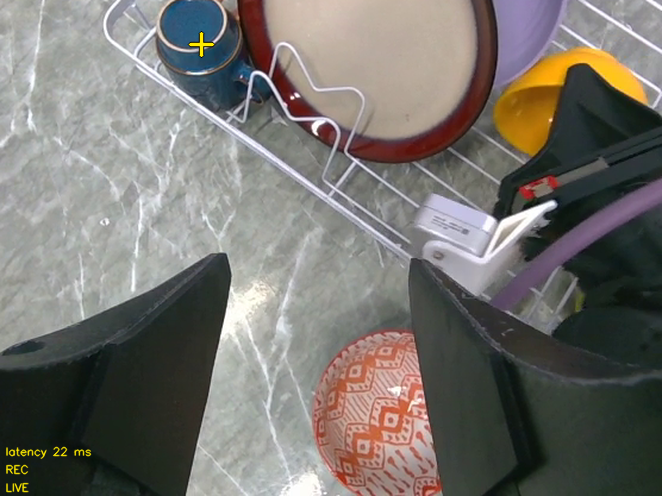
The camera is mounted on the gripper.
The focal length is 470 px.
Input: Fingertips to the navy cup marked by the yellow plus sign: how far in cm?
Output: 24.0cm.
